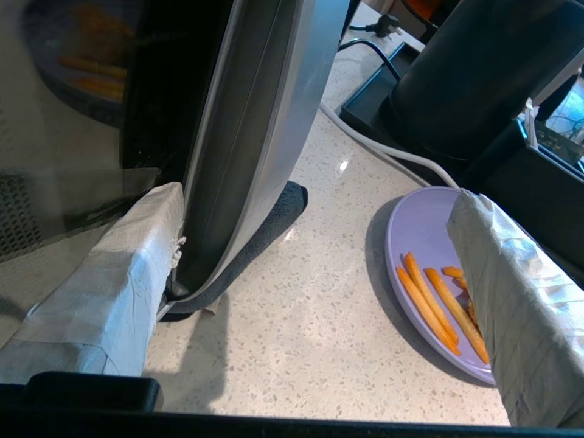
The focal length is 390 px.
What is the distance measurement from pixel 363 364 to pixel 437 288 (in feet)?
0.340

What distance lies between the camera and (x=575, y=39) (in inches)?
13.46

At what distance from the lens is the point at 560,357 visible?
0.253ft

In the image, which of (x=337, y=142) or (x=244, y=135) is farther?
(x=337, y=142)

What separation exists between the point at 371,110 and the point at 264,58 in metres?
0.392

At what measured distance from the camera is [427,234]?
0.368 meters

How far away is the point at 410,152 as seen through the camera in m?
0.447

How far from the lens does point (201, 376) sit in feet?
0.809

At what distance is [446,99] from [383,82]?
14.2 cm

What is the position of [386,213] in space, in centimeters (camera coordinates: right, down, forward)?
(9.3, -0.5, 38.7)

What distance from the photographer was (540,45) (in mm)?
345

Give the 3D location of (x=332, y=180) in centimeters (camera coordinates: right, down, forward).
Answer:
(4.0, -3.8, 39.2)

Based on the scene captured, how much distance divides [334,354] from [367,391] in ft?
0.108

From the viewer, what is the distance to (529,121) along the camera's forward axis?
1.284 ft

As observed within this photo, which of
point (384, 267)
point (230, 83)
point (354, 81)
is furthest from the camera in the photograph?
point (354, 81)

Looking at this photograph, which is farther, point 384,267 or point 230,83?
point 384,267

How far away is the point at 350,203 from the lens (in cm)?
38.0
